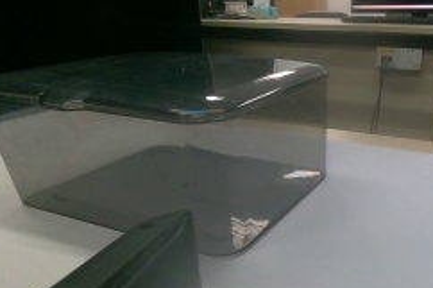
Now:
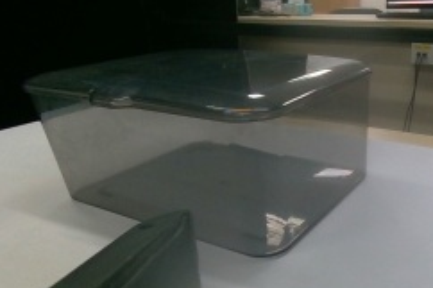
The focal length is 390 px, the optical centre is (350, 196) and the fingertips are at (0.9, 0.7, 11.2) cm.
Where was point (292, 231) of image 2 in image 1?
[255, 231]
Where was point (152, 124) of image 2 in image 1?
[106, 127]
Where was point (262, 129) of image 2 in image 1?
[217, 131]
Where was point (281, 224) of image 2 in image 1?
[240, 224]
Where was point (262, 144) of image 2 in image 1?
[218, 145]
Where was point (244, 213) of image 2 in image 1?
[204, 214]
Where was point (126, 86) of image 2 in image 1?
[78, 88]
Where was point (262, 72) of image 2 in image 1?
[219, 75]
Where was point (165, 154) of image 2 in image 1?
[120, 157]
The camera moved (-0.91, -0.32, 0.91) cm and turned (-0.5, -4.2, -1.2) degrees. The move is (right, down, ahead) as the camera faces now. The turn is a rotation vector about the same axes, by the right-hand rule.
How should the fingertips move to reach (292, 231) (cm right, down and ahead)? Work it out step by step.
Same point in image 1: (255, 231)
Lens distortion: small
Corrected for the turn = (255, 231) rotated by (0.5, 4.2, 1.2) degrees = (284, 225)
Shift in x = 284 - 292 = -8 px, too small to triangulate
Depth: about 26.7 cm
Right of the camera = (x - centre x) * depth / focal length = (292 - 350) * 26.7 / 390 = -4.0 cm
Down from the camera = (y - centre y) * depth / focal length = (231 - 196) * 26.7 / 390 = 2.4 cm
From the fingertips = (right, down, depth) - fingertips = (-4.0, 2.4, 26.7) - (0.9, 0.7, 11.2) = (-4.9, 1.7, 15.5) cm
Would closing now pinch that exact spot? no
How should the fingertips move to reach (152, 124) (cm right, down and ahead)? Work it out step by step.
Same point in image 1: (106, 127)
Lens distortion: small
Corrected for the turn = (106, 127) rotated by (0.5, 4.2, 1.2) degrees = (145, 122)
Shift in x = 145 - 152 = -7 px, too small to triangulate
Depth: about 24.5 cm
Right of the camera = (x - centre x) * depth / focal length = (152 - 350) * 24.5 / 390 = -12.4 cm
Down from the camera = (y - centre y) * depth / focal length = (124 - 196) * 24.5 / 390 = -4.5 cm
From the fingertips = (right, down, depth) - fingertips = (-12.4, -4.5, 24.5) - (0.9, 0.7, 11.2) = (-13.3, -5.2, 13.3) cm
Would closing now pinch that exact spot? no
